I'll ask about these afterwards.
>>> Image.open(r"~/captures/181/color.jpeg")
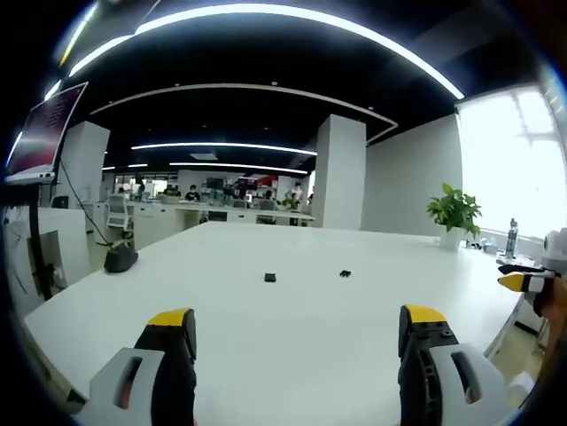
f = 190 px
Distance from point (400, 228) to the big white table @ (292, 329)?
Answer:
3.2 metres
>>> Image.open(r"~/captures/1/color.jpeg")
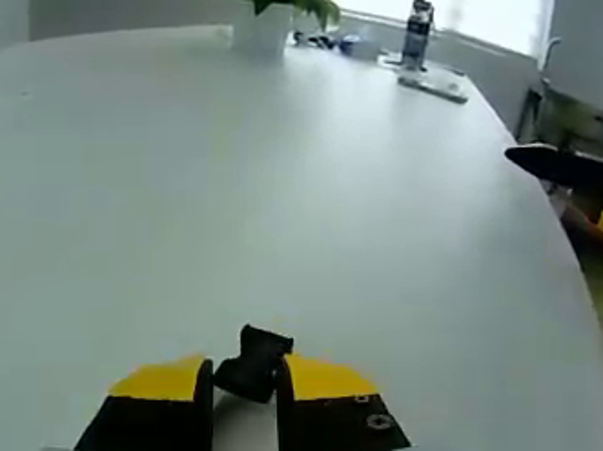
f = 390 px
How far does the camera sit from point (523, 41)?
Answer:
1.8 metres
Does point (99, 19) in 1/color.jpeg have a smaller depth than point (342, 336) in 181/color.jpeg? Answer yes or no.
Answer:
no
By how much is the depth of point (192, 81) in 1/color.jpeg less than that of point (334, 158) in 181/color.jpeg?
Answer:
2.5 metres
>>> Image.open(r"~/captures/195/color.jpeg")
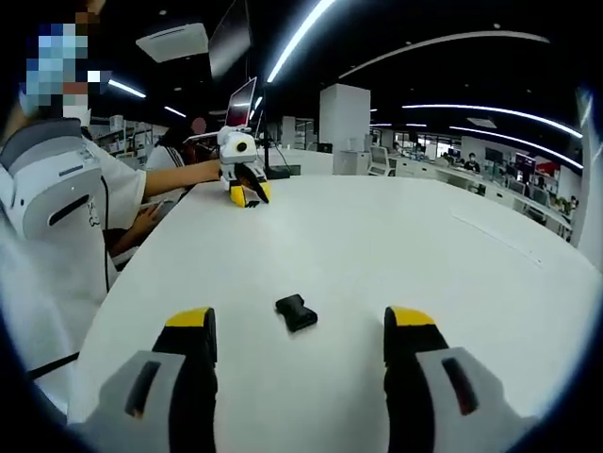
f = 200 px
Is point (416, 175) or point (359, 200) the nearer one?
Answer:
point (359, 200)
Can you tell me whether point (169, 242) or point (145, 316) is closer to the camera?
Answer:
point (145, 316)
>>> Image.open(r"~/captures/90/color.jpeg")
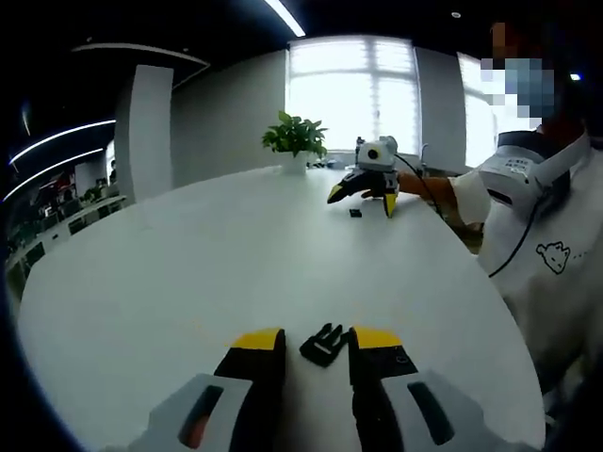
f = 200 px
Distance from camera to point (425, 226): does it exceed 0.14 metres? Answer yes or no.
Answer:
yes
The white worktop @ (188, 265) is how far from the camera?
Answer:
0.2 metres
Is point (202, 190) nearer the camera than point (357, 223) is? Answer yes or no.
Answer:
no
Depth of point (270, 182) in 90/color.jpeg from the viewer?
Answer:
0.7 metres
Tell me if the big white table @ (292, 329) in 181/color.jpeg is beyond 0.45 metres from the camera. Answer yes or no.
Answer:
no
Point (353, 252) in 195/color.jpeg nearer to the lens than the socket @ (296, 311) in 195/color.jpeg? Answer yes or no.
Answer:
no
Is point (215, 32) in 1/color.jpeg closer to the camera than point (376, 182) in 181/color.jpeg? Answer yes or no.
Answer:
yes
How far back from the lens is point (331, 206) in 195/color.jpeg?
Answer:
0.4 metres
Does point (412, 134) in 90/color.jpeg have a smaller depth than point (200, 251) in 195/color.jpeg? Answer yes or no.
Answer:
no
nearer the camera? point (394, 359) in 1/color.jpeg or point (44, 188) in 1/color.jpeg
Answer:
point (394, 359) in 1/color.jpeg
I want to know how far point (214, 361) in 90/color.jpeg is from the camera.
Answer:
0.1 metres
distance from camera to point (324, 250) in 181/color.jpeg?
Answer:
0.6 metres
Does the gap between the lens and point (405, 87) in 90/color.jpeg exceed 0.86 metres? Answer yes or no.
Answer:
yes
